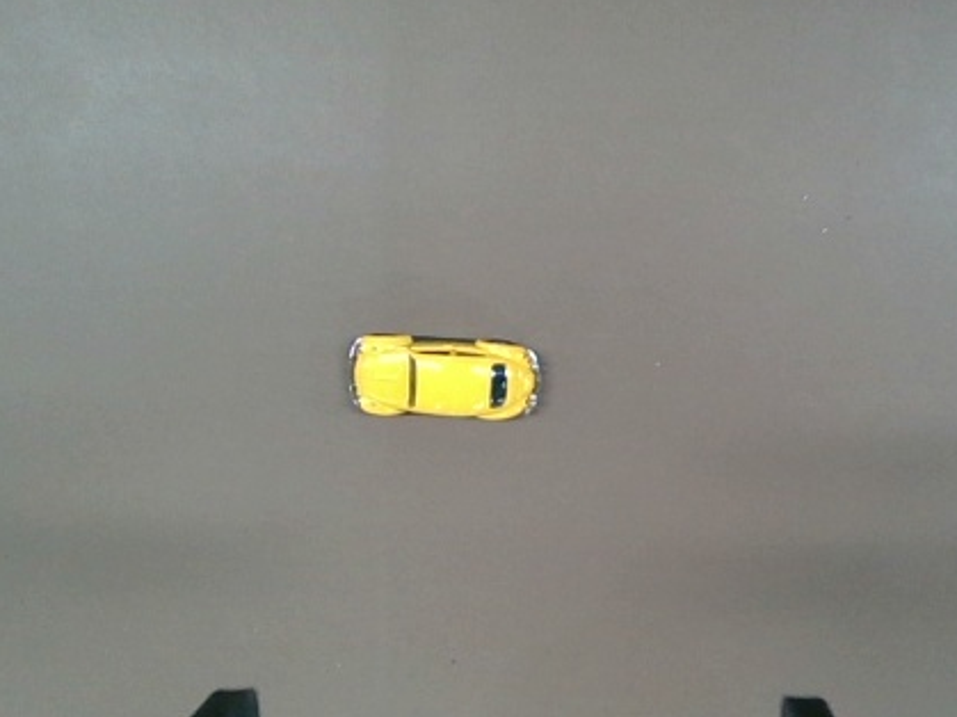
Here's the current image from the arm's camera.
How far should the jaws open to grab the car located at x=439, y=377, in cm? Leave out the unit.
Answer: 4.4
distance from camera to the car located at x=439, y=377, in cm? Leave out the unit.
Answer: 50.6
